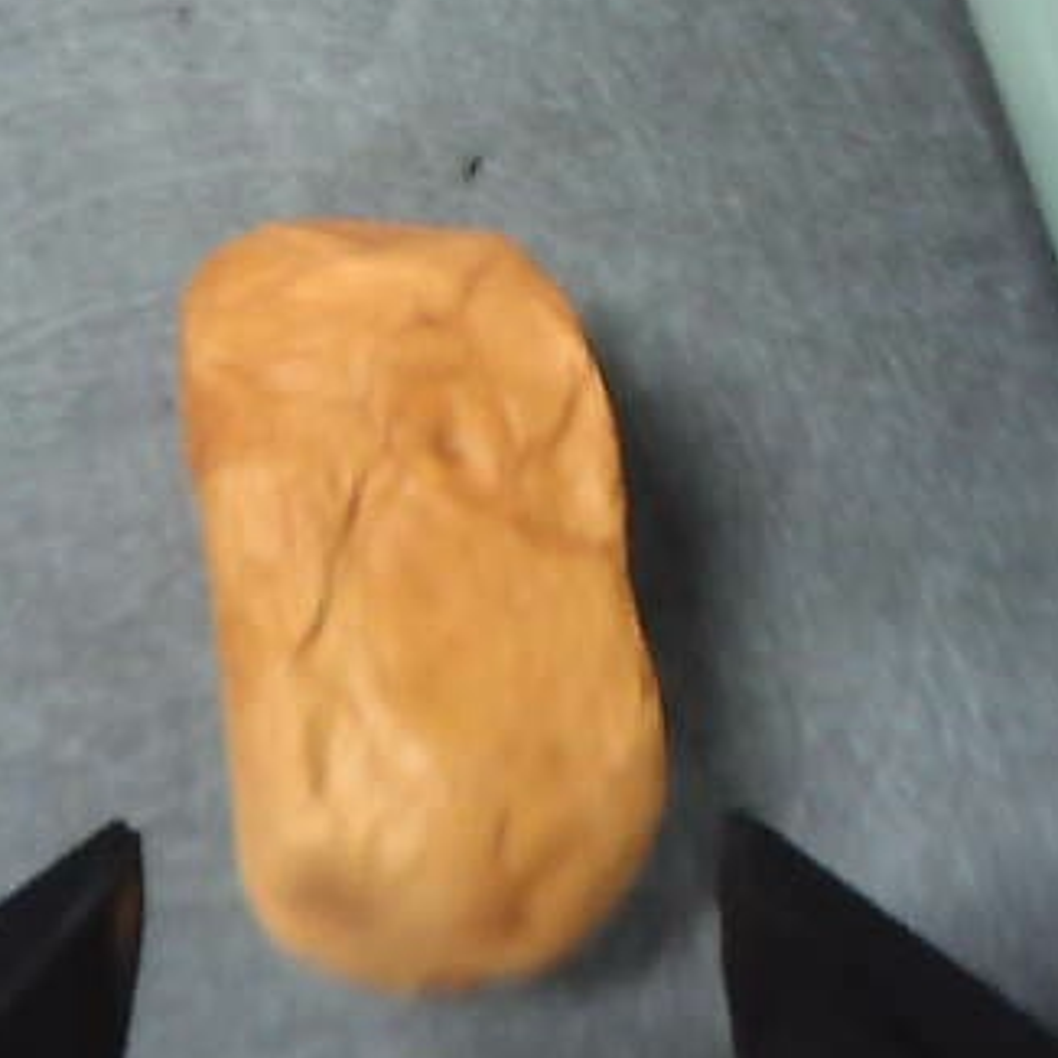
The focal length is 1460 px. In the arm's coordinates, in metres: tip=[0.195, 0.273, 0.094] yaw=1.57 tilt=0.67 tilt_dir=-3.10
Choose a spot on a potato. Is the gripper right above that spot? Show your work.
Potato: at (421, 594)
Spot straight below the gripper: (442, 883)
Offset right in the image ≈ -0.002 m
Offset up in the image ≈ 0.029 m
Image right, in the arm's axes = (cos(yaw), sin(yaw)) = (cos(1.57), sin(1.57)) = (0.001, 1.000)
Image up, in the arm's axes = (-sin(yaw), cos(yaw)) = (-1.000, 0.001)
Move = offset right × image right + offset up × image up = -0.002 × (0.001, 1.000) + 0.029 × (-1.000, 0.001) = (-0.029, -0.002) m
Target = tip + move = (0.195, 0.273) + (-0.029, -0.002) = (0.166, 0.271) m
Length of the move = √((-0.029)² + (-0.002)²) = 0.029 m
Lined up (within 0.02 m)? 0.029 ≥ 0.02, so no
